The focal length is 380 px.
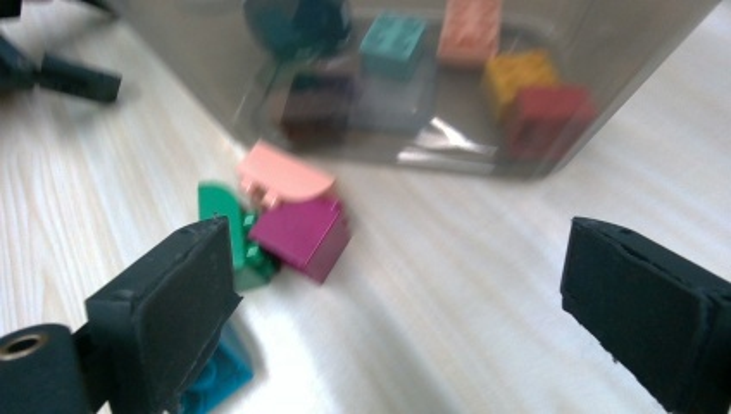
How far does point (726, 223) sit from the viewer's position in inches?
6.89

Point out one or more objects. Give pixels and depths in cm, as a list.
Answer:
- box wall (621, 52): 11.6 cm
- magenta block (302, 233): 16.2 cm

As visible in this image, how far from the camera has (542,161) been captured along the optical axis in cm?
18.3

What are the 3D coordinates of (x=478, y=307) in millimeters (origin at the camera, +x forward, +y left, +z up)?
(170, -52, -46)

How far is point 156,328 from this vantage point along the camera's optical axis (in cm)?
6.1

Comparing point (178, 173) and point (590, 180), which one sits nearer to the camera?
point (590, 180)

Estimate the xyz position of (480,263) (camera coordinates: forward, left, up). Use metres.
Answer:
(0.179, -0.055, -0.027)

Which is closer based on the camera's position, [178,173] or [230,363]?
[230,363]

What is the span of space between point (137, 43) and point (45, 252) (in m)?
0.170

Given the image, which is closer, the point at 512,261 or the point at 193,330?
the point at 193,330

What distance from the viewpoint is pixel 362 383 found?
0.528ft

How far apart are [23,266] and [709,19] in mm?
433

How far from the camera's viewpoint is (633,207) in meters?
0.183

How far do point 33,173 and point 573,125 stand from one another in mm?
309

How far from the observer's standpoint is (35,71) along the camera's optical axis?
0.726 ft

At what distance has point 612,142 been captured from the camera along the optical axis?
0.201 metres

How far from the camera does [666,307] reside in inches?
2.53

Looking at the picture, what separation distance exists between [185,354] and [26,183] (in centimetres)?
24.6
